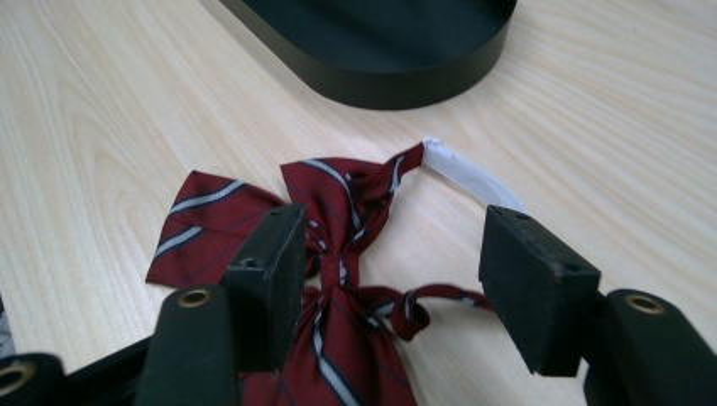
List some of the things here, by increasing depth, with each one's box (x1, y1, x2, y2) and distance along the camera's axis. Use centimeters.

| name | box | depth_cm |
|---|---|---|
| red striped bow tie | [147, 144, 489, 406] | 14.4 |
| black tray | [222, 0, 516, 110] | 24.4 |

